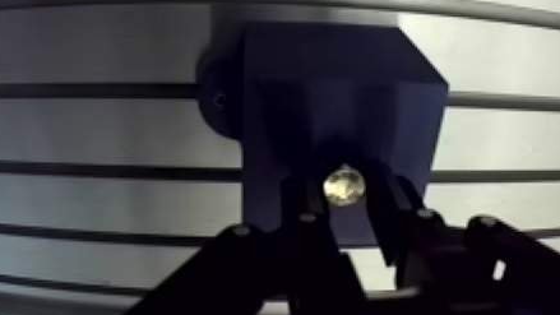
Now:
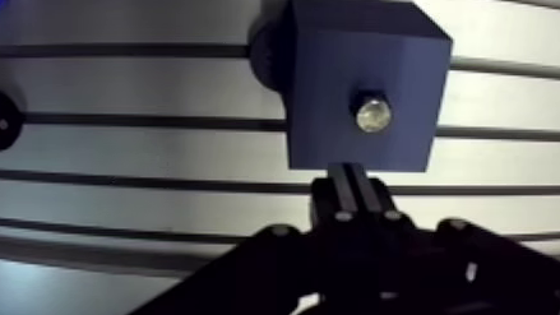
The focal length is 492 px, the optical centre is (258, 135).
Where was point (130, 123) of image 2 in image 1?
[62, 171]
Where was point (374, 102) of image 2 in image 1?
[345, 170]
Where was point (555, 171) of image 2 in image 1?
[551, 211]
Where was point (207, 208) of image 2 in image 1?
[155, 263]
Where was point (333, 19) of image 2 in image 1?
[290, 59]
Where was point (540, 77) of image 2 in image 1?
[539, 110]
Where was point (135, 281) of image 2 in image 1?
out of view
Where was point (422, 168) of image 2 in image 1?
hidden
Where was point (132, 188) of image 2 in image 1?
[70, 240]
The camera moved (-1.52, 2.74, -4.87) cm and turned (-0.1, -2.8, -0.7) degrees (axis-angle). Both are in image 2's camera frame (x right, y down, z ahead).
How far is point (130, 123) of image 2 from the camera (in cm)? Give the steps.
Same point in image 1: (62, 171)
Lens distortion: too large to triangulate
Estimated depth: about 32.3 cm
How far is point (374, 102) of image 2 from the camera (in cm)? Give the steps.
Same point in image 1: (345, 170)
Lens distortion: small
With the camera's turn undone = (345, 170) rotated by (0.1, 2.8, 0.7) degrees = (370, 171)
Parallax in y = 171 - 102 = 69 px
Pixels from centre = 171 - 135 = 36 px
Depth = (focal length * move down - pixels from centre * move ahead) / parallax = (492 * 2.74 - 36 * (-4.87)) / 69 = (1348.08 - (-175.32)) / 69 = 1523.4 / 69 = 22.1 cm
